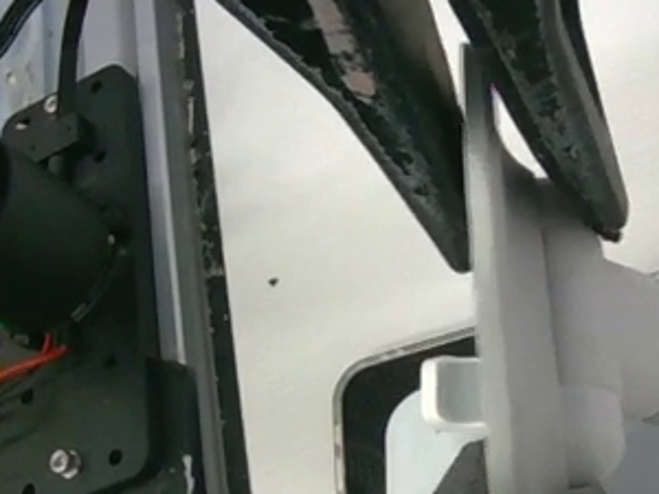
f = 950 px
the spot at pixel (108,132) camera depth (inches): 17.4
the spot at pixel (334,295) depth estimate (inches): 14.0
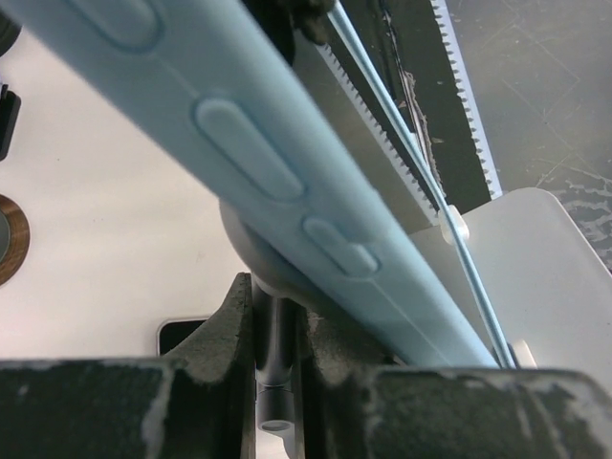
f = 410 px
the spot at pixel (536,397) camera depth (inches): 1.3
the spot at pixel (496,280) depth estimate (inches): 5.0
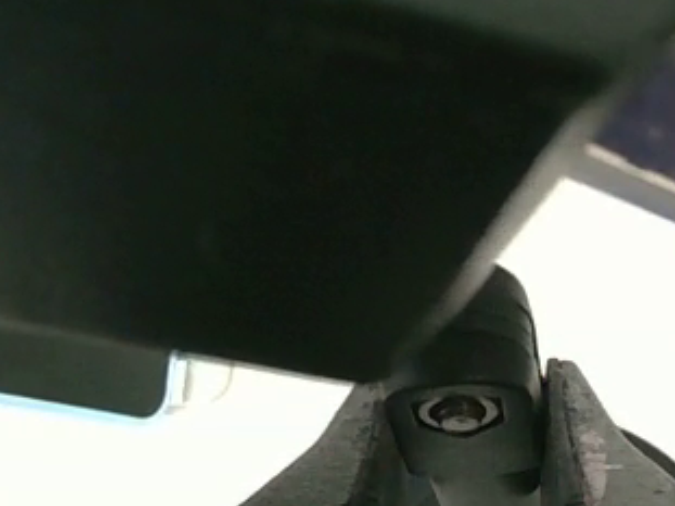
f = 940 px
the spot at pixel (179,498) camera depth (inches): 14.4
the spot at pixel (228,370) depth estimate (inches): 14.3
